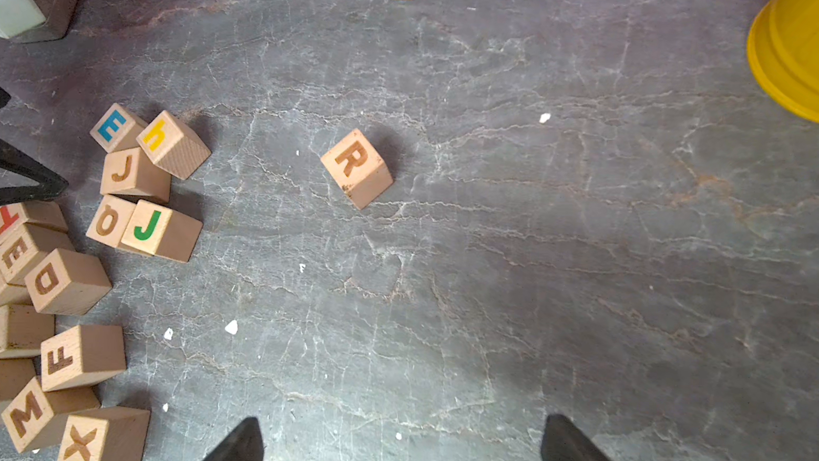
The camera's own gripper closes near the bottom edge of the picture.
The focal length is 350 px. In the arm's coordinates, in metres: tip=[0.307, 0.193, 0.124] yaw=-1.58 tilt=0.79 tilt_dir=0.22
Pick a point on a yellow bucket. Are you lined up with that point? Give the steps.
Yellow bucket: pixel (806, 43)
Spot straight below the gripper: (444, 399)
Gap right in the picture ≈ 0.191 m
Gap up in the picture ≈ 0.163 m
Picture right, in the arm's axes = (cos(yaw), sin(yaw)) = (cos(-1.58), sin(-1.58)) = (-0.009, -1.000)
Picture up, in the arm's axes = (-sin(yaw), cos(yaw)) = (1.000, -0.009)
Move = gap right × picture right + gap up × picture up = 0.191 × (-0.009, -1.000) + 0.163 × (1.000, -0.009) = (0.161, -0.192) m
New position = tip + move = (0.307, 0.193) + (0.161, -0.192) = (0.468, 0.001) m
Length of the move = √(0.161² + (-0.192)²) = 0.251 m
Lined up (within 0.02 m)? 0.251 ≥ 0.02, so no
